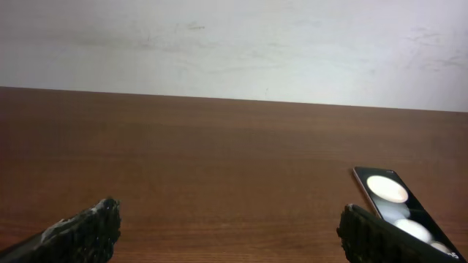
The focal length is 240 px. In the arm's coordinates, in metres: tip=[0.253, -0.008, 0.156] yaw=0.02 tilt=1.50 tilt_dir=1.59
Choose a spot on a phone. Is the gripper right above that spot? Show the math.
Phone: pixel (398, 208)
Going straight down, the gripper lands: below the image
Gap right in the image ≈ 0.240 m
Gap up in the image ≈ 0.165 m
Image right, in the arm's axes = (cos(yaw), sin(yaw)) = (cos(0.02), sin(0.02)) = (1.000, 0.020)
Image up, in the arm's axes = (-sin(yaw), cos(yaw)) = (-0.020, 1.000)
Move = gap right × image right + gap up × image up = 0.240 × (1.000, 0.020) + 0.165 × (-0.020, 1.000) = (0.237, 0.170) m
Goal = tip + move = (0.253, -0.008) + (0.237, 0.170) = (0.490, 0.162) m
Length of the move = √(0.237² + 0.170²) = 0.292 m
Lined up (within 0.02 m)? 0.292 ≥ 0.02, so no
